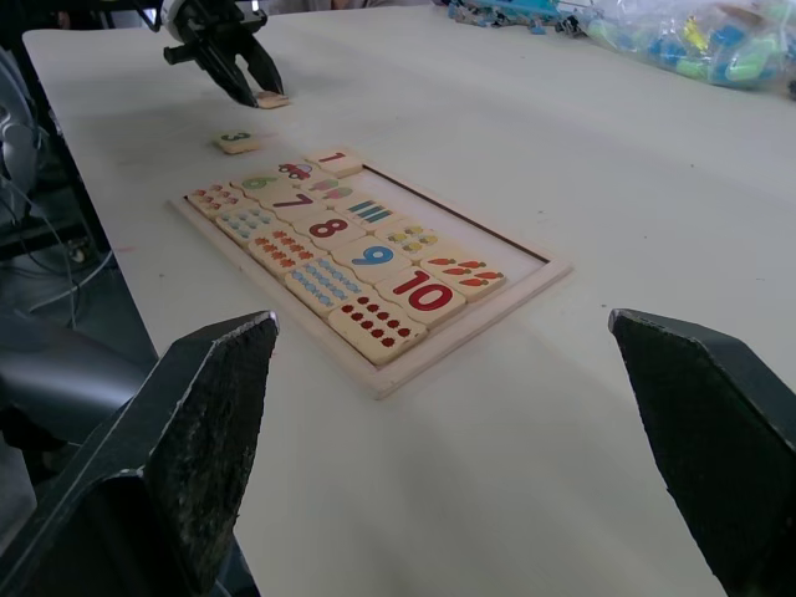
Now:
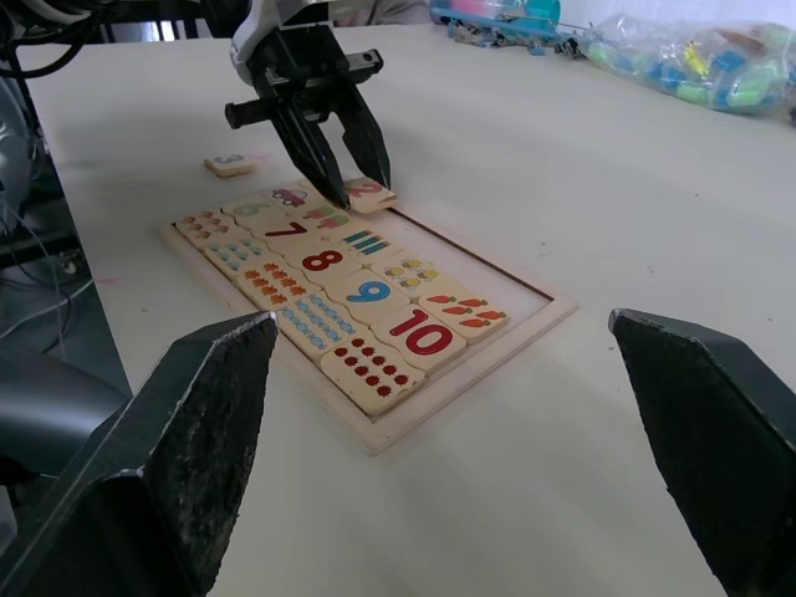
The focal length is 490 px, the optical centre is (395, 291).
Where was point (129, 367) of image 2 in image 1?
[150, 325]
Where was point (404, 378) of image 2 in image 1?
[407, 331]
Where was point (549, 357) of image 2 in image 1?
[544, 313]
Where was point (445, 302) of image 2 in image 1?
[446, 264]
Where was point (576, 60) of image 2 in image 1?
[577, 38]
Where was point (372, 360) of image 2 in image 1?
[377, 315]
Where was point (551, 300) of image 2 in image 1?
[547, 262]
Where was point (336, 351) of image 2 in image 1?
[343, 308]
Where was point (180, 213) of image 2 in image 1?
[191, 187]
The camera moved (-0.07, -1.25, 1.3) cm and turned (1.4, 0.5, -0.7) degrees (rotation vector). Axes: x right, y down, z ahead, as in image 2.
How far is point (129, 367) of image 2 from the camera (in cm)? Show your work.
Same point in image 1: (150, 325)
Lens distortion: small
Without the rotation = (150, 325) rotated by (-1.4, -0.5, 0.7) degrees = (144, 334)
Shift in y = 334 - 367 = -33 px
Pixels from centre = 334 - 291 = 43 px
Depth = (focal length · move down - pixels from centre · move ahead) / shift = (490 · (-1.25) - 43 · 1.3) / (-33) = (-612.5 - 55.9) / (-33) = -668.4 / (-33) = 20.3 cm
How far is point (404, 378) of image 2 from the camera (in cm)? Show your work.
Same point in image 1: (407, 331)
Lens distortion: small
Without the rotation = (407, 331) rotated by (-1.4, -0.5, 0.7) degrees = (402, 343)
Shift in y = 343 - 378 = -35 px
Pixels from centre = 343 - 291 = 52 px
Depth = (focal length · move down - pixels from centre · move ahead) / shift = (490 · (-1.25) - 52 · 1.3) / (-35) = (-612.5 - 67.6) / (-35) = -680.1 / (-35) = 19.4 cm
